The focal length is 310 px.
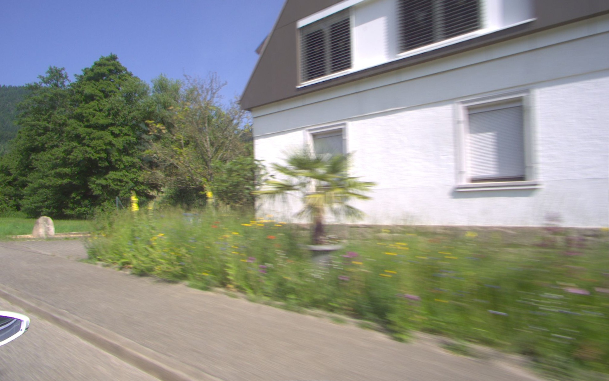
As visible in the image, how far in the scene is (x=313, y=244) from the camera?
4.74 metres

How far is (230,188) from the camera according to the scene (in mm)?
9351

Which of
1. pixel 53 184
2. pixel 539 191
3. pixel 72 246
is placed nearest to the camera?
pixel 539 191

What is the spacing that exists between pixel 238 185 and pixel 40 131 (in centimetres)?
5268

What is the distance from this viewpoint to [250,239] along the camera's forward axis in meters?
5.10

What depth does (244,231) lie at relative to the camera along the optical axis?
567 cm

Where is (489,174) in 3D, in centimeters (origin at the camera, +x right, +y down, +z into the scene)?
(372, -42, 628)

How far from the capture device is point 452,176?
21.5 feet

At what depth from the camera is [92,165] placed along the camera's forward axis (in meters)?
39.7

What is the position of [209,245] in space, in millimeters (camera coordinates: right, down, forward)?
(-1602, 786, 5222)

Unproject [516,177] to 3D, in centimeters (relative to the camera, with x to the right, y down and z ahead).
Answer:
(410, -35, 605)

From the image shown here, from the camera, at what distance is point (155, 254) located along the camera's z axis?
5.73 metres

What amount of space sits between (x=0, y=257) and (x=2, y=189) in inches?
2218

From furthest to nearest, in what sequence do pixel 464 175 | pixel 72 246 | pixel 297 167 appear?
pixel 72 246, pixel 464 175, pixel 297 167

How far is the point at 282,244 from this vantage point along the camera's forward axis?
4.97 metres

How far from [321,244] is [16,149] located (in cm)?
6870

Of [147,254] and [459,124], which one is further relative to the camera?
[459,124]

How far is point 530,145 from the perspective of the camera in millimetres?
5810

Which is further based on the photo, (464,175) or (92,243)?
(92,243)

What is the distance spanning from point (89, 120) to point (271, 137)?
39274mm

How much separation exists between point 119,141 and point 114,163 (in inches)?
148

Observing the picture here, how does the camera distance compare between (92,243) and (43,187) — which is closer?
(92,243)

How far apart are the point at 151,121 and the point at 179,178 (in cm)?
393
